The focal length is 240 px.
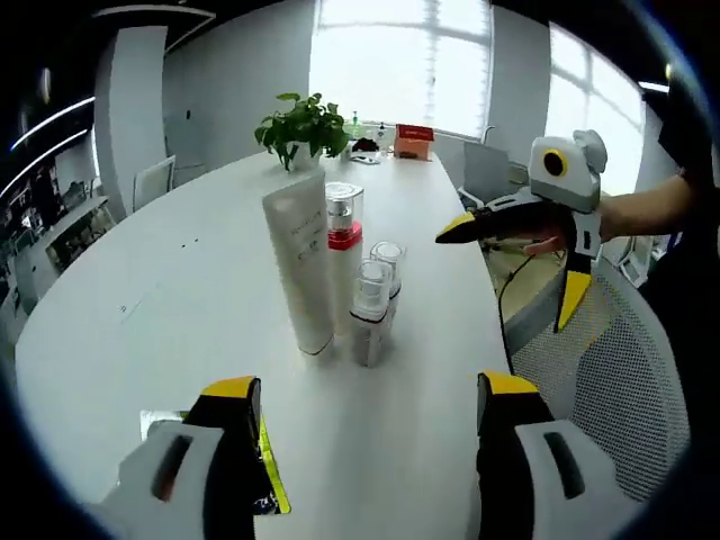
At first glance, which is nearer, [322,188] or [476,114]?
[322,188]

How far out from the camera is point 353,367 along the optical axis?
243mm

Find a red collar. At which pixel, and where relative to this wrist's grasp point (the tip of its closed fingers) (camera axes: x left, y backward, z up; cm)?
(344, 240), offset (1.5, -7.8, 7.5)

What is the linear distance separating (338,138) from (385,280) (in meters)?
0.869

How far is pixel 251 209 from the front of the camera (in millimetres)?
559

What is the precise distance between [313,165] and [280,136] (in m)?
0.194

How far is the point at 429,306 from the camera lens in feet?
1.057

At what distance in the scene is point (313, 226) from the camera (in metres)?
0.157

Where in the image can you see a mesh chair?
[613,360]

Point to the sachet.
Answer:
(270, 478)

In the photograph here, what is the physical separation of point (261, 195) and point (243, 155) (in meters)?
2.344

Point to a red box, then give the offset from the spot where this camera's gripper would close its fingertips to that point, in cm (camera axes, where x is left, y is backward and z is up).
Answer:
(413, 142), offset (-27.7, -108.3, 77.7)

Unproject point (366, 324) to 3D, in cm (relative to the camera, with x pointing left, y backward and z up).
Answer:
(-0.1, -19.5, -4.6)

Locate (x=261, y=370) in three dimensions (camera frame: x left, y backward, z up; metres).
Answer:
(0.114, -0.226, -0.111)

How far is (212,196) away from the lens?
65.9cm

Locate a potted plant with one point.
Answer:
[302, 126]

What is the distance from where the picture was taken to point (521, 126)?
65.91 inches

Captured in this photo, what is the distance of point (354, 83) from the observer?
5.993ft

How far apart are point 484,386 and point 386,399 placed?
150 mm

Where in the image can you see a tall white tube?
[298, 263]

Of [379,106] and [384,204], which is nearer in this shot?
[384,204]

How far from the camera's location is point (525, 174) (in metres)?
1.755

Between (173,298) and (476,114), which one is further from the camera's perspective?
(476,114)
